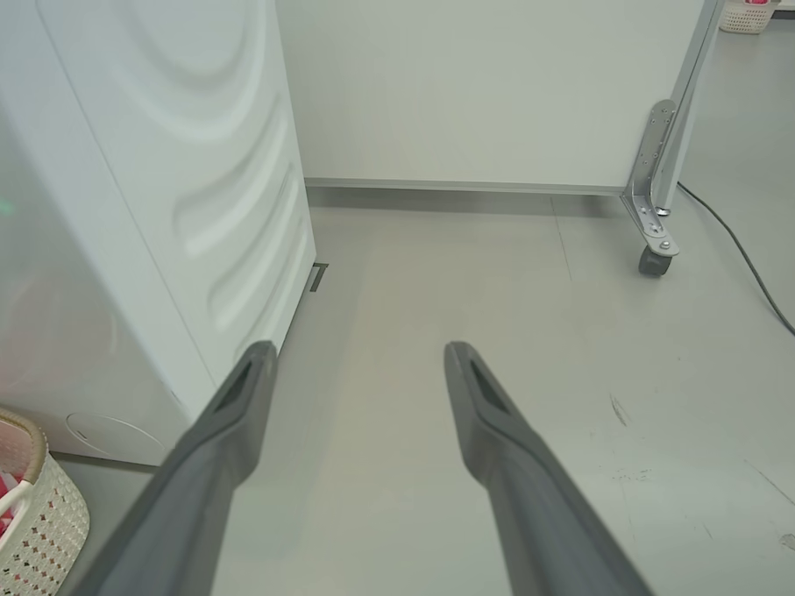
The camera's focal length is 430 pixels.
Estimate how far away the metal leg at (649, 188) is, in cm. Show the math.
Real span ≈ 28.1 cm
Opposite edges: (649, 117), (651, 274)
Apparent span = sqrt((651 - 649)^2 + (274 - 117)^2) = 157 px
Depth = focal length * real span / apparent span = 430 * 28.1 / 157 = 77.0 cm
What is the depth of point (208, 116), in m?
0.42
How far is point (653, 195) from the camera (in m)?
0.83
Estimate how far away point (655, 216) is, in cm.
79.5
